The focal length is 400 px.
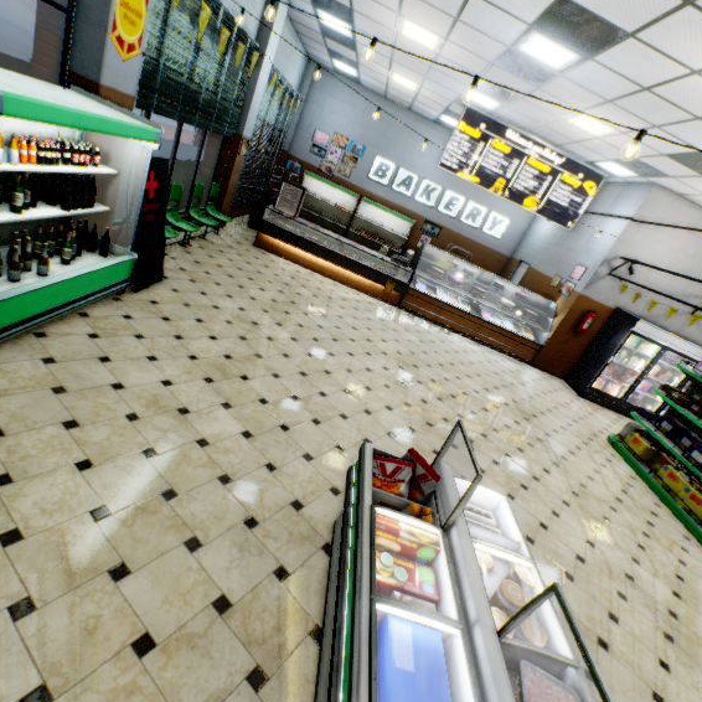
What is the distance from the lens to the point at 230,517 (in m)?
2.95

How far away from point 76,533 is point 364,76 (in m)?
13.1

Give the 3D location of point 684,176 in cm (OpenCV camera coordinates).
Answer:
(652, -341, 771)

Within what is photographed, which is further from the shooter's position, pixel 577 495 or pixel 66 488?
pixel 577 495

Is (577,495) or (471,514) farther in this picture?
(577,495)

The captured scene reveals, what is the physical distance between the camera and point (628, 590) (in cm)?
409

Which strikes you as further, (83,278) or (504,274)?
(504,274)

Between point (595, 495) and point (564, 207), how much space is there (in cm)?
772

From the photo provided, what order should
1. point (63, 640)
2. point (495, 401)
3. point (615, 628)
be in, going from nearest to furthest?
1. point (63, 640)
2. point (615, 628)
3. point (495, 401)

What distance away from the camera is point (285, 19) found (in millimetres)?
9349

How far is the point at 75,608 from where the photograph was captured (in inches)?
82.8

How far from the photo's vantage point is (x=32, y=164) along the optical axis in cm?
346

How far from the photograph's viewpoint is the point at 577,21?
4576 millimetres

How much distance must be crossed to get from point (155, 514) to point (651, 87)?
7.43 meters

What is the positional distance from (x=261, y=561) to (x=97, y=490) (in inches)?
47.8

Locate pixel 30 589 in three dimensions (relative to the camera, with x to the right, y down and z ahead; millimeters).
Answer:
(-1677, 1251, 2094)

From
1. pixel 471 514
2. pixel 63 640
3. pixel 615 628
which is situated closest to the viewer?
pixel 63 640

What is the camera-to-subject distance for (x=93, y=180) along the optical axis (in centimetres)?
430

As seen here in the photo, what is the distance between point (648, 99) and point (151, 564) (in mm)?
7876

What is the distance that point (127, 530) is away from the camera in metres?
2.56

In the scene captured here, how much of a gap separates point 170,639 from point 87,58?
533 cm

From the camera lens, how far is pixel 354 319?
812 centimetres

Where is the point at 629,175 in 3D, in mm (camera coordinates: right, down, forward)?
(6498, -4087, 9192)
